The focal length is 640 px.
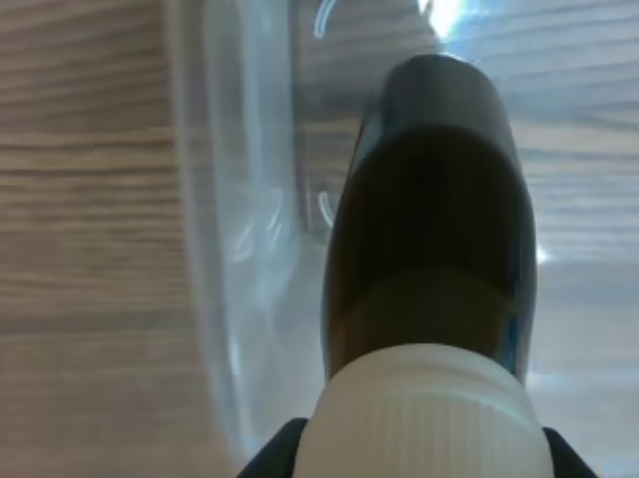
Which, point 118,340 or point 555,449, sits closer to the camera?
point 555,449

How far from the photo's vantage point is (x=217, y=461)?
0.29 m

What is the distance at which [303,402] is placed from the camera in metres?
0.28

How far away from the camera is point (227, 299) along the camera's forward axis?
258mm

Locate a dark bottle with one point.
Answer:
(434, 207)

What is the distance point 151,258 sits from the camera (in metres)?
0.25

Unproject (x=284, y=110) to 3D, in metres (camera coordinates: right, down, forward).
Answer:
(-0.011, -0.045, 0.223)

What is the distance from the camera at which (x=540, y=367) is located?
0.865 feet

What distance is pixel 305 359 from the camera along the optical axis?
0.882 ft

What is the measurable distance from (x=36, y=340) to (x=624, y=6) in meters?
0.25

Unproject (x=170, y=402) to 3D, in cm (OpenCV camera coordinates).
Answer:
(-6.1, 6.9, 28.2)

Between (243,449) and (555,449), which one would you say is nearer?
(555,449)

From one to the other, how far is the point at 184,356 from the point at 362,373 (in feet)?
0.68

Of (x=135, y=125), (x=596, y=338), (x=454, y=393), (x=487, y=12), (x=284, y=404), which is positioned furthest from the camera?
(x=284, y=404)

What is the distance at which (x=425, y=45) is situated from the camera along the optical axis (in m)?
0.21

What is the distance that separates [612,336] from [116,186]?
0.20 m

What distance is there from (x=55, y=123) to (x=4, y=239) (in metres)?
0.05

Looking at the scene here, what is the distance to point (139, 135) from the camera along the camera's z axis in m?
0.23
